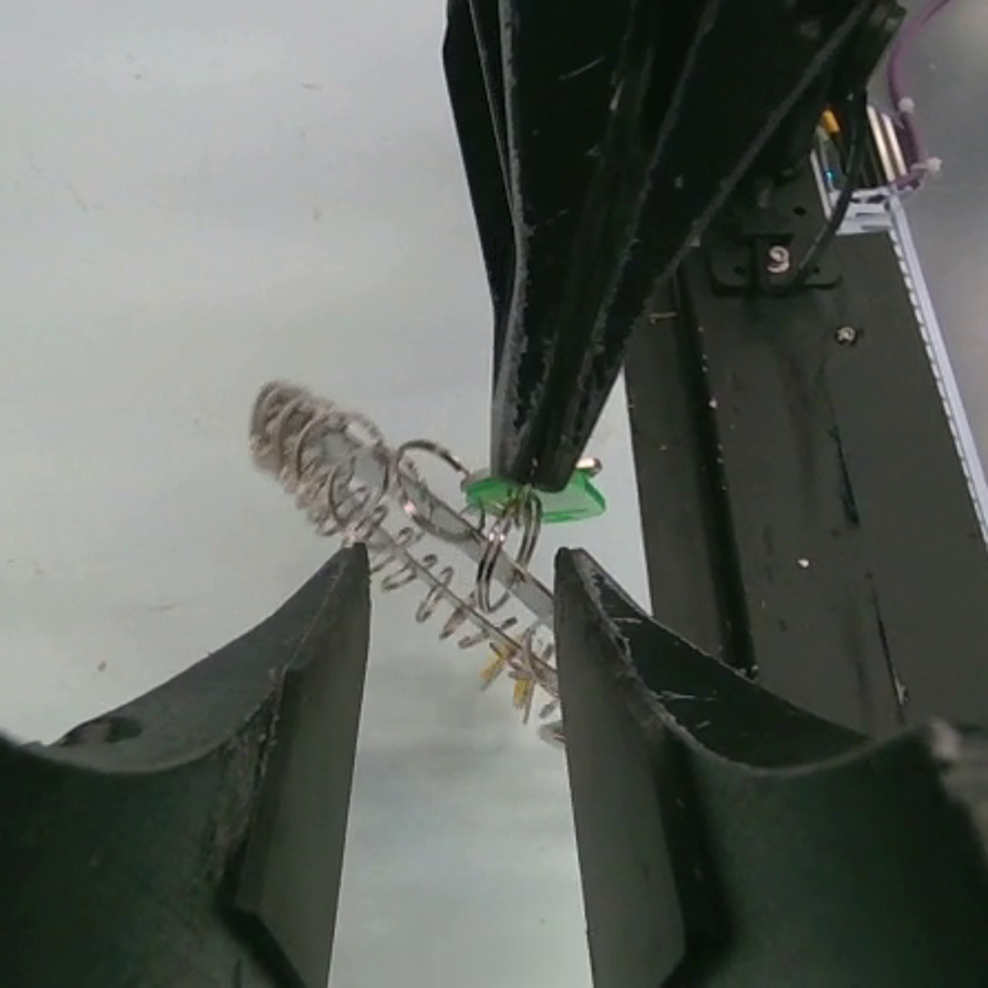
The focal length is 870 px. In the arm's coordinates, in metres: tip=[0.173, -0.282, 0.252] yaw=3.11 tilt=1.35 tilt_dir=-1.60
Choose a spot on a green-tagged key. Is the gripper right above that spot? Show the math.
Green-tagged key: at (488, 495)
Going straight down, the gripper lands at: (476, 762)
Error right in the image ≈ 0.006 m
Error up in the image ≈ 0.013 m
Image right, in the arm's axes = (cos(yaw), sin(yaw)) = (cos(3.11), sin(3.11)) = (-1.000, 0.032)
Image up, in the arm's axes = (-sin(yaw), cos(yaw)) = (-0.032, -1.000)
Move = error right * image right + error up * image up = 0.006 * (-1.000, 0.032) + 0.013 * (-0.032, -1.000) = (-0.006, -0.013) m
Target = tip + move = (0.173, -0.282) + (-0.006, -0.013) = (0.167, -0.295) m
Length of the move = sqrt((-0.006)^2 + (-0.013)^2) = 0.014 m
Lined up (within 0.02 m)? 0.014 < 0.02, so yes
